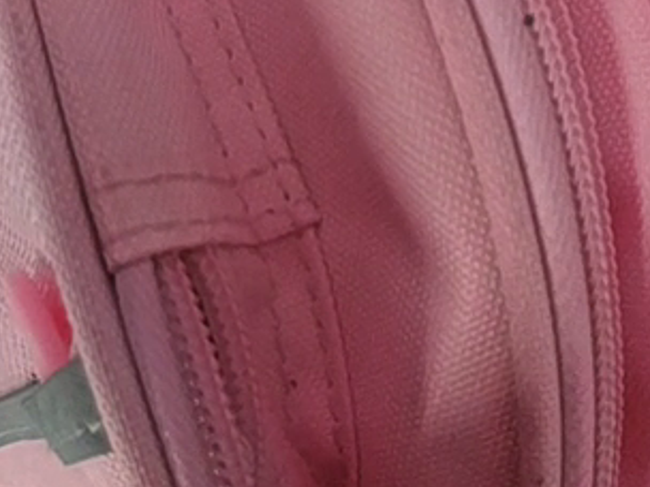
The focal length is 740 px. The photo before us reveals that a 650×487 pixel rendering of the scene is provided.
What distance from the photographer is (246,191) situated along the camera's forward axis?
96 millimetres

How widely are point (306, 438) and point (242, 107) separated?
0.05m

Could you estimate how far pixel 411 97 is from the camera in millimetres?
92

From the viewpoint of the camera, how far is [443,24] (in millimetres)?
86

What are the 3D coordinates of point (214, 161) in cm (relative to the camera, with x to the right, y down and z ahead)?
(-1.4, -1.0, 9.2)

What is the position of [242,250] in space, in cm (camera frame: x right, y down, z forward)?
(-1.0, 0.1, 9.3)

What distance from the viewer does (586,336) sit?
0.312 feet

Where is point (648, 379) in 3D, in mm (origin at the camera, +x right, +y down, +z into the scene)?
(49, 21, 104)

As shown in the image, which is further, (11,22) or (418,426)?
(418,426)

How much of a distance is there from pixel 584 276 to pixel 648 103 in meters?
0.03

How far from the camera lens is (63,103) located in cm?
8.1

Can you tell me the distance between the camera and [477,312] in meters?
0.10

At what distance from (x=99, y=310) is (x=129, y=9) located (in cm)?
3.9

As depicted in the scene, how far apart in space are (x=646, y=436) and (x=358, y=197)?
5.9 centimetres

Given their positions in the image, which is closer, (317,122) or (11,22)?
(11,22)

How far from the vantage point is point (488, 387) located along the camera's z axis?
100 millimetres

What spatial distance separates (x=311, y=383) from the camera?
101mm

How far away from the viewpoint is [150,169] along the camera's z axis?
8.5cm

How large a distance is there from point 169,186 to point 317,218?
0.077 ft

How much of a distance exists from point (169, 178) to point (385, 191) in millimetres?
29
